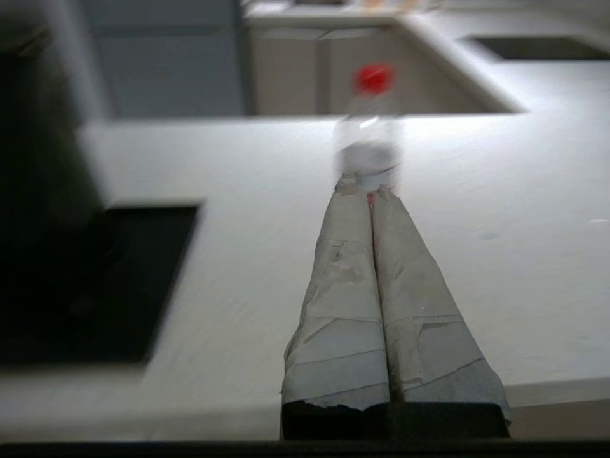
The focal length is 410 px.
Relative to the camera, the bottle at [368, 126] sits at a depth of 38.5 cm.
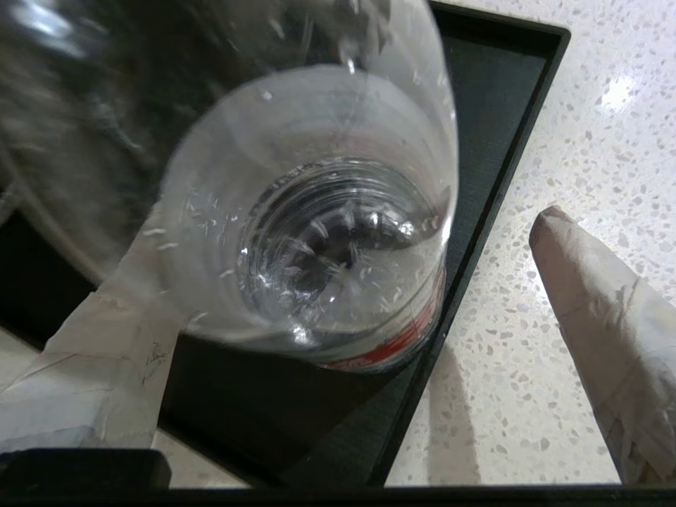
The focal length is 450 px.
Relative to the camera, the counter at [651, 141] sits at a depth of 20.4 cm.
